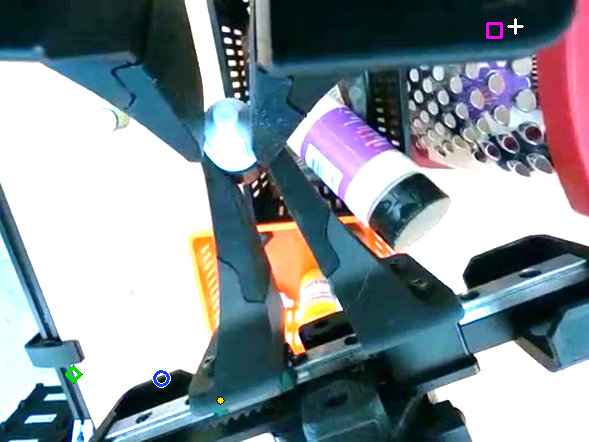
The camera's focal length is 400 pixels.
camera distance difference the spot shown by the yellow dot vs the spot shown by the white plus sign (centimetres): 7
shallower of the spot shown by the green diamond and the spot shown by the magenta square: spot shown by the magenta square
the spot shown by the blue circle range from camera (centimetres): 16
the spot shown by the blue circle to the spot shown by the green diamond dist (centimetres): 31
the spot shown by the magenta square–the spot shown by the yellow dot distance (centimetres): 11
